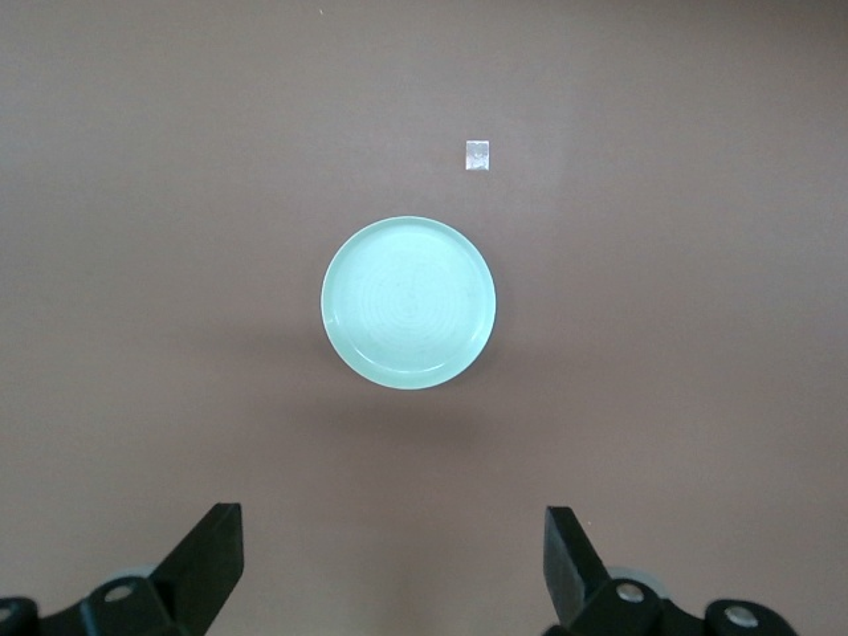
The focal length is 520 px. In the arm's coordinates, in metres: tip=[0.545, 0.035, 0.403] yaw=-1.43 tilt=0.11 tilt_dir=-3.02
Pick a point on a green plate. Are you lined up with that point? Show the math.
Green plate: at (408, 302)
Spot straight below the gripper: (419, 307)
Offset right in the image ≈ -0.011 m
Offset up in the image ≈ 0.007 m
Image right, in the arm's axes = (cos(yaw), sin(yaw)) = (cos(-1.43), sin(-1.43)) = (0.140, -0.990)
Image up, in the arm's axes = (-sin(yaw), cos(yaw)) = (0.990, 0.140)
Move = offset right * image right + offset up * image up = -0.011 * (0.140, -0.990) + 0.007 * (0.990, 0.140) = (0.005, 0.012) m
Target = tip + move = (0.545, 0.035) + (0.005, 0.012) = (0.550, 0.047) m
Distance to move = sqrt(0.005^2 + 0.012^2) = 0.013 m
Lined up (within 0.02 m)? 0.013 < 0.02, so yes
